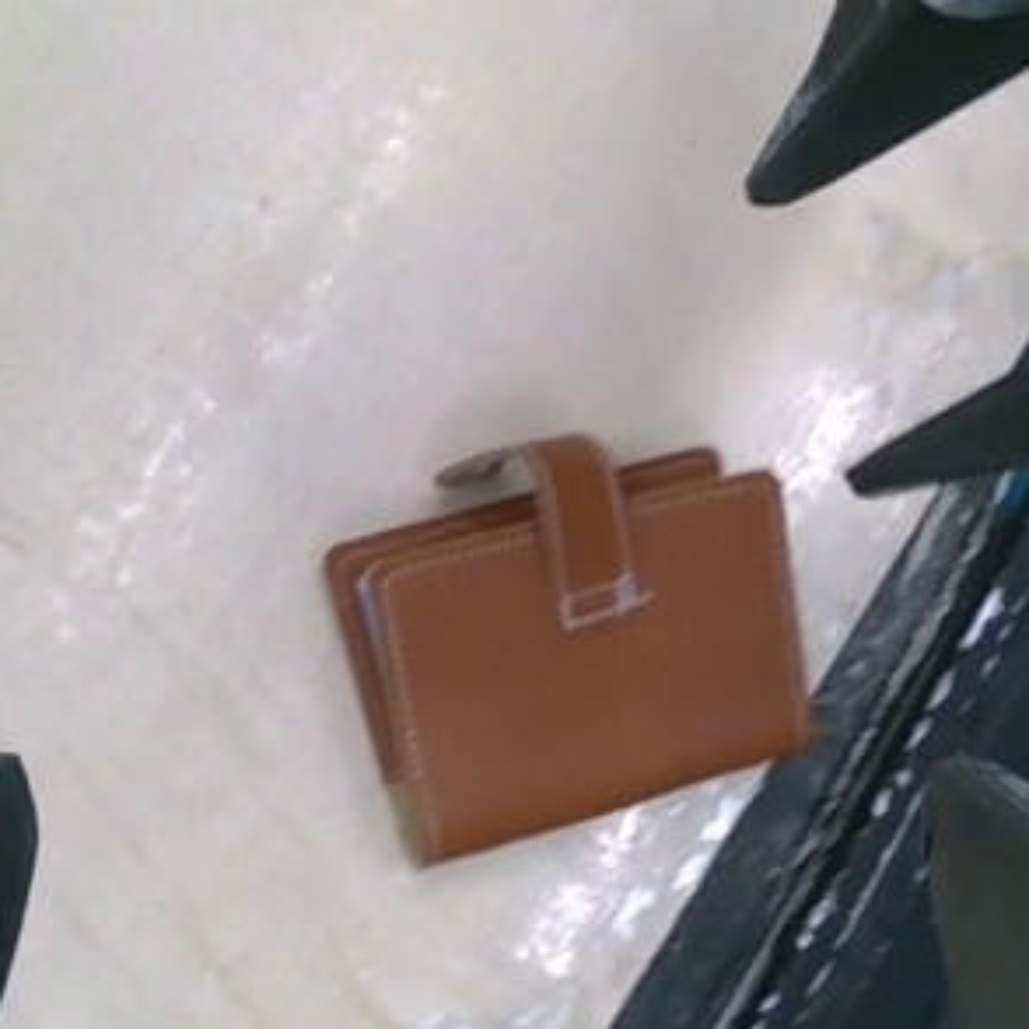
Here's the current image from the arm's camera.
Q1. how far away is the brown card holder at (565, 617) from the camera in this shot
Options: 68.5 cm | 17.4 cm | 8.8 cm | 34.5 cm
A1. 34.5 cm

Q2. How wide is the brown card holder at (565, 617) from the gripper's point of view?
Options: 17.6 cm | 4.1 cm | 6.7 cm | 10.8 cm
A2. 10.8 cm

